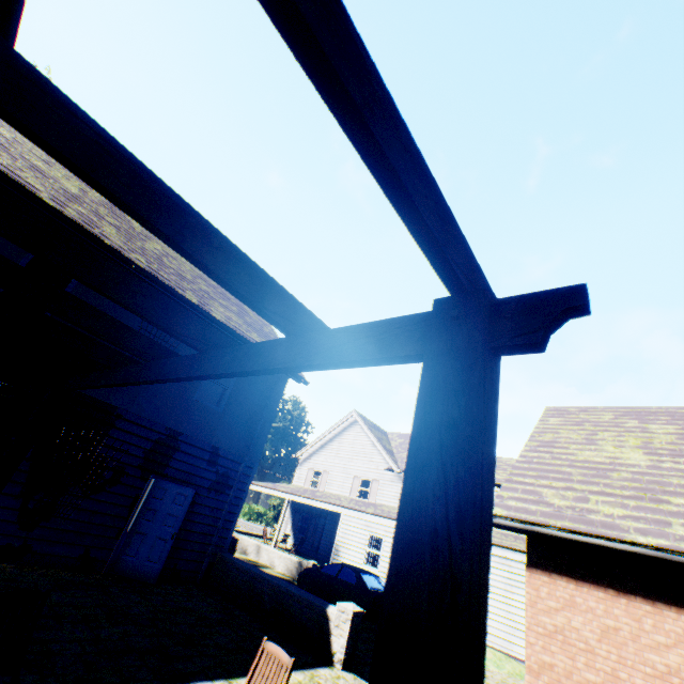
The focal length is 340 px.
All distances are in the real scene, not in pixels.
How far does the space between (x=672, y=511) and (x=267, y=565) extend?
1907cm

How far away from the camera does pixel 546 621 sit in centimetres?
539

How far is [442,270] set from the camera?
3.13 feet

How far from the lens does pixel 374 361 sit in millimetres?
1186

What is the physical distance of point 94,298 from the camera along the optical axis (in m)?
8.57

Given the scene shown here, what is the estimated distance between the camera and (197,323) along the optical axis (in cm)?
203

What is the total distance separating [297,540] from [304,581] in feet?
42.2

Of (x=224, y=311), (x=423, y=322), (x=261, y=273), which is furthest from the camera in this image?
(x=224, y=311)

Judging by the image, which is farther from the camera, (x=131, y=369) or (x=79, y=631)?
(x=79, y=631)

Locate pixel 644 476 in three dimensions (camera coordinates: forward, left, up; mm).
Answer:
(6691, -5928, -2624)

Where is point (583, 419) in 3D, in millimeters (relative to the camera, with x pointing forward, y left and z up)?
(10102, -7118, -2289)

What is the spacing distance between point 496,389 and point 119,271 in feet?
5.97

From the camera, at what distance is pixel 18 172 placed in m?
7.97

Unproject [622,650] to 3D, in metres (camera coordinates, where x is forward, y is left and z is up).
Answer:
(4.79, -3.93, -4.32)

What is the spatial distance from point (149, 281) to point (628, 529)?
38.1 ft

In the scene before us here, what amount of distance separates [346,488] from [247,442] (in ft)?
57.0

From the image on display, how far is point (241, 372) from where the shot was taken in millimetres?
1673

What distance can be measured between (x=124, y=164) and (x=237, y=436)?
36.5 feet

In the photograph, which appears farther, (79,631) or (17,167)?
(17,167)

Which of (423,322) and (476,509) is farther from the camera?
(423,322)

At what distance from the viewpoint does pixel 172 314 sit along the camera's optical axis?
193cm

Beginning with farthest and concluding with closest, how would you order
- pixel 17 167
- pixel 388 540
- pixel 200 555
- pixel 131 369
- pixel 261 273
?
pixel 388 540, pixel 200 555, pixel 17 167, pixel 131 369, pixel 261 273

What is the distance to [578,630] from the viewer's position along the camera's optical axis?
514cm
